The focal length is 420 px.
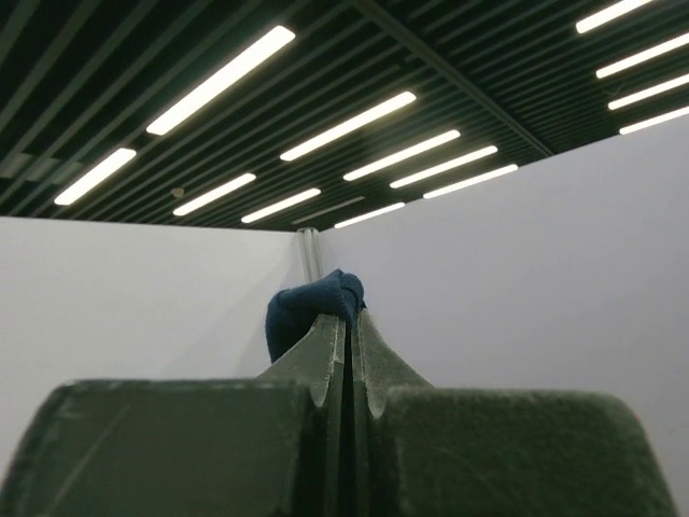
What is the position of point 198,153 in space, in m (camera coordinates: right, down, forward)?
(-1.154, -0.824, 3.173)

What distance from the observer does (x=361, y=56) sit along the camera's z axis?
2526 millimetres

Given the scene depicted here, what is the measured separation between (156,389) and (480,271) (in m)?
0.744

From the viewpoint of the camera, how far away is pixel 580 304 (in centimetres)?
64.7

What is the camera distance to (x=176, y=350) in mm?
658

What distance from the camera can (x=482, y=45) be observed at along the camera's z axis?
2.565m

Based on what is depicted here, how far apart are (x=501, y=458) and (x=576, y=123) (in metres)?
4.077

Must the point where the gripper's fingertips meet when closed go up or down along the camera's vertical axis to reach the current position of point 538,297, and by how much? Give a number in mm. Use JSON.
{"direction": "down", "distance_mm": 39}

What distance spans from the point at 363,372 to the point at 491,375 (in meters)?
0.702

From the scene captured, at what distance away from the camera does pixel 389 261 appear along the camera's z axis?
0.841m

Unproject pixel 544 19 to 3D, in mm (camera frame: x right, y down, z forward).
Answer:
(1128, -1415, 2425)

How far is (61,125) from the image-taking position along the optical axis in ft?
8.606

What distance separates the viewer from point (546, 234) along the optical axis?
0.679 meters

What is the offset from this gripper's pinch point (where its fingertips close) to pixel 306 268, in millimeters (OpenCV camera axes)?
(-98, -4, 783)

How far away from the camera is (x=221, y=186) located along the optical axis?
12.116ft

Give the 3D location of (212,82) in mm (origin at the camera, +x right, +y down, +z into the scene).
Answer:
(-810, -1053, 2444)

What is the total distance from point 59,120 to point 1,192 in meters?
1.101

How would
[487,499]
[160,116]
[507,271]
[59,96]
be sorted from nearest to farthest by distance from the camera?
[487,499]
[507,271]
[59,96]
[160,116]

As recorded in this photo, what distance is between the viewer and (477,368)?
73.7 cm

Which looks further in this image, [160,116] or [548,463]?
[160,116]

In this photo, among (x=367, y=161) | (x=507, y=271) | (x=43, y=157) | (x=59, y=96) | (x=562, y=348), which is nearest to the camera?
(x=562, y=348)

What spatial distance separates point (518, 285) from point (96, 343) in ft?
2.117

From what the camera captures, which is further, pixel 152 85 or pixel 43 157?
pixel 43 157

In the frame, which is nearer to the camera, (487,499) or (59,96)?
(487,499)

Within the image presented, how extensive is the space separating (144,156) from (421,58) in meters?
2.091

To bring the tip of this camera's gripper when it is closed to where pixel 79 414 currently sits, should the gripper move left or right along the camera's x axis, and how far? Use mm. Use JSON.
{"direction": "left", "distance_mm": 20}

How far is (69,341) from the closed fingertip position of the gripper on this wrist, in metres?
0.546
